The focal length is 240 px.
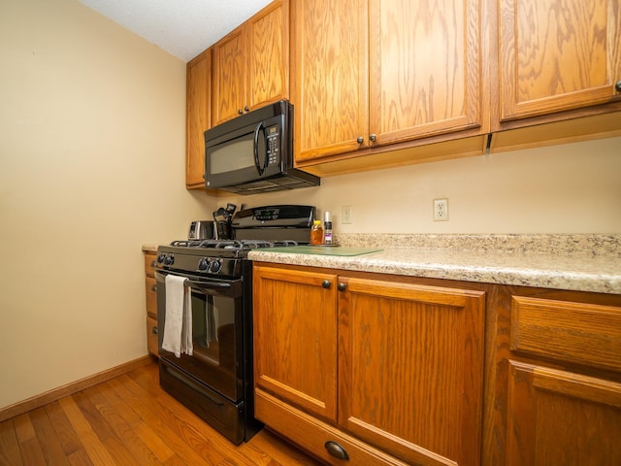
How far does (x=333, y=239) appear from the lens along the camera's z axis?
158 centimetres

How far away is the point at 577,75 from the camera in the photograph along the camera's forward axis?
76cm

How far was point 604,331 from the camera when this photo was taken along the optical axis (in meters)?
0.54

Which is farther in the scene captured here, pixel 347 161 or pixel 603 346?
pixel 347 161

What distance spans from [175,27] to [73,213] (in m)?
1.43

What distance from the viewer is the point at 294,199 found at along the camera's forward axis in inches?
70.6

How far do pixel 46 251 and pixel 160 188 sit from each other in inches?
30.9

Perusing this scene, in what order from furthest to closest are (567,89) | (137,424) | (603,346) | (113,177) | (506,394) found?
(113,177), (137,424), (567,89), (506,394), (603,346)

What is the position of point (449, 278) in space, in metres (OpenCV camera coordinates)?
(0.40, 0.13, 0.69)

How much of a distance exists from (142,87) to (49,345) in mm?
1826

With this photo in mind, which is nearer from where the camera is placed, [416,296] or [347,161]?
[416,296]

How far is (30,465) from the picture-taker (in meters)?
1.00

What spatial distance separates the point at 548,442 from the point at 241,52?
226 centimetres

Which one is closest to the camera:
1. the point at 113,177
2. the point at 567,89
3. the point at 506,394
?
the point at 506,394

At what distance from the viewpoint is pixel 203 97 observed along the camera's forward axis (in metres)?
1.90

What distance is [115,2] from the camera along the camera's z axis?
150 cm

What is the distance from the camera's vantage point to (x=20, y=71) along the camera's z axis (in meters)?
1.33

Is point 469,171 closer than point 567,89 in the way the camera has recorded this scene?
No

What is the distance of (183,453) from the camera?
1.05m

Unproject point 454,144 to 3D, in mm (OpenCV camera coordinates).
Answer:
(641, -395, 1070)

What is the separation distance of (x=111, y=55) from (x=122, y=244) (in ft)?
4.30

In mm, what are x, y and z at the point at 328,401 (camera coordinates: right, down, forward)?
(69, 648, 925)

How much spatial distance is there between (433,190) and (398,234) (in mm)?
293
